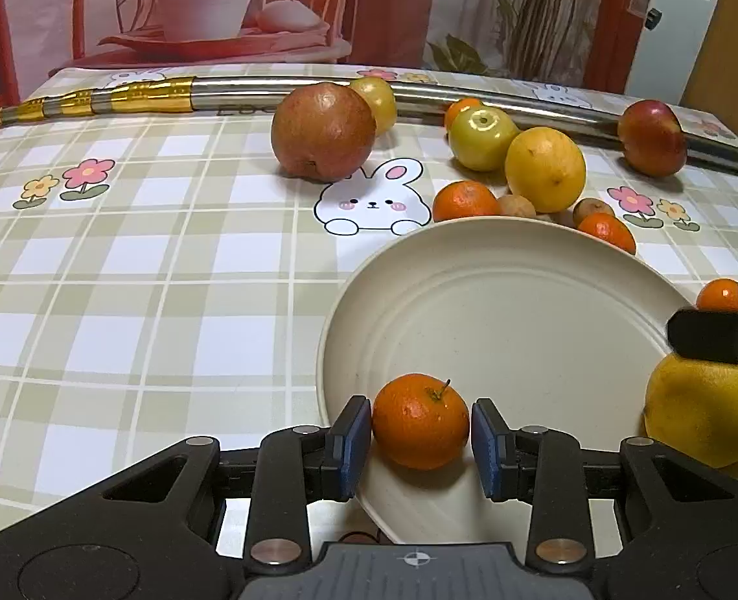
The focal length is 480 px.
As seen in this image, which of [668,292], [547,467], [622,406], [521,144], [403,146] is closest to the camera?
[547,467]

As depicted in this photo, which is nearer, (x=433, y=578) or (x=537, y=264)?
(x=433, y=578)

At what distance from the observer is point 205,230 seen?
0.264 m

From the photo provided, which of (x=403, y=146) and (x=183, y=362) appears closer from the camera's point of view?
(x=183, y=362)

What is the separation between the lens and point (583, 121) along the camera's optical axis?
381mm

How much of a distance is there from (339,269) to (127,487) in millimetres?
182

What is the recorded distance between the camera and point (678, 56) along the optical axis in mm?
889

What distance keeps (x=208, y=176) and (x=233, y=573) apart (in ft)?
0.935

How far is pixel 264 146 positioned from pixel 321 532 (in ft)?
0.879

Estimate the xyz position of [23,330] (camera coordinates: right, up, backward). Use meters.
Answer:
(-0.178, -0.016, -0.201)

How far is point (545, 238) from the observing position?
245mm

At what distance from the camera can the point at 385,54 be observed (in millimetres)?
665

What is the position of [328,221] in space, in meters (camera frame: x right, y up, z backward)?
(-0.024, 0.045, -0.277)

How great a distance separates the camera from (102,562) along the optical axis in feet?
0.175

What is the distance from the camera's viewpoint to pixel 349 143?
0.908 ft

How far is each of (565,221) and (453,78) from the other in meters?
0.267

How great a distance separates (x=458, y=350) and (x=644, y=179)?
278 mm

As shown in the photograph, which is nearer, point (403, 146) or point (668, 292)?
point (668, 292)

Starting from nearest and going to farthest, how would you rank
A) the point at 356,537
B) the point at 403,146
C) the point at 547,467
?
the point at 547,467, the point at 356,537, the point at 403,146

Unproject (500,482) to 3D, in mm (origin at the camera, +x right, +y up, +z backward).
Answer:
(29, -42, -102)

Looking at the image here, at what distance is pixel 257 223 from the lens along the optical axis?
0.271 m

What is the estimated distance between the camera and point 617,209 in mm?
321

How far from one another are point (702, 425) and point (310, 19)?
2.216 feet
